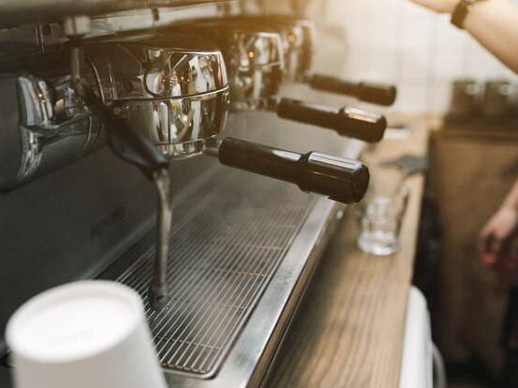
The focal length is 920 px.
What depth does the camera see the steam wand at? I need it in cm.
Roughly 68.8 cm
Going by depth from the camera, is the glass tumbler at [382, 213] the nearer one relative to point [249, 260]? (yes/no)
No
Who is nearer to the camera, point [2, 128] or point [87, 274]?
Point [2, 128]
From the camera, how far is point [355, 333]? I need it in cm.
Roughly 96.0 cm
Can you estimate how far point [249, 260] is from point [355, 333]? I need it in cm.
Roughly 14.5 cm
